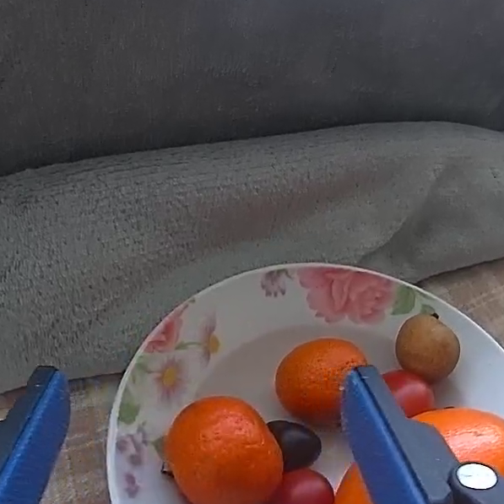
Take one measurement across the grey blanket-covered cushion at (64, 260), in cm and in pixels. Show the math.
Real span ≈ 8.4 cm
Opposite edges: (45, 168), (88, 374)
Apparent span = √((88 - 45)² + (374 - 168)²) = 210 px
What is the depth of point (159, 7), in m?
0.18
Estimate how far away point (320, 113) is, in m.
0.24
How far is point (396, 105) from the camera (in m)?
0.26
